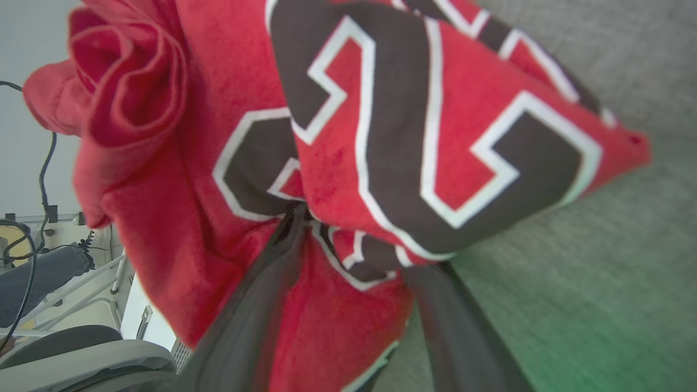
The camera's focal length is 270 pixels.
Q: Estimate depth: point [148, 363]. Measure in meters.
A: 0.264 meters
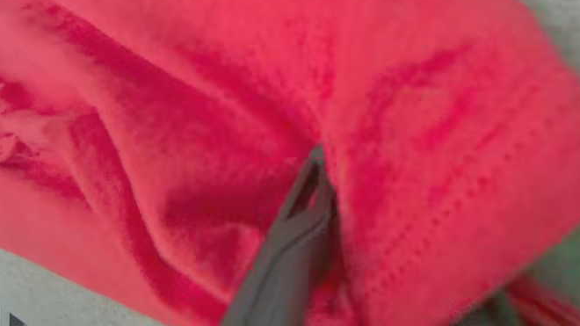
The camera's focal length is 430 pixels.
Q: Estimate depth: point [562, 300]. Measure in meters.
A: 0.075 meters
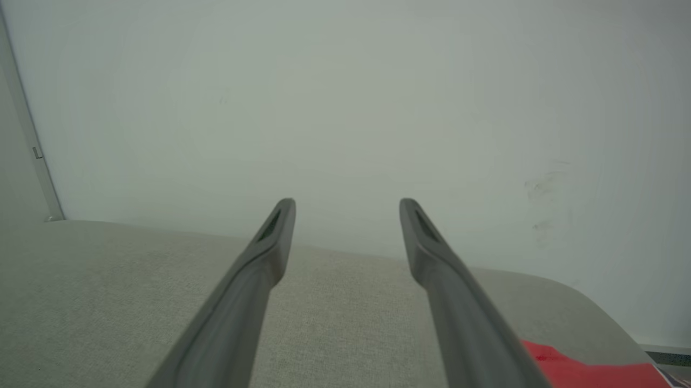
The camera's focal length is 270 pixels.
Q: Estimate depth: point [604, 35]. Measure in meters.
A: 0.456 meters
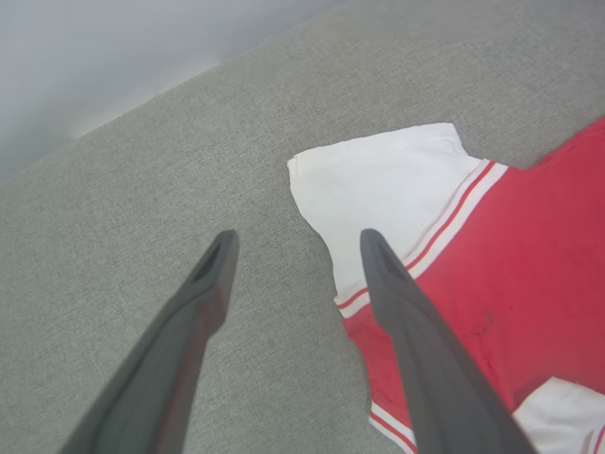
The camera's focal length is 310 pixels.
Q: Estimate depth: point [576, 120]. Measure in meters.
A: 0.251 meters
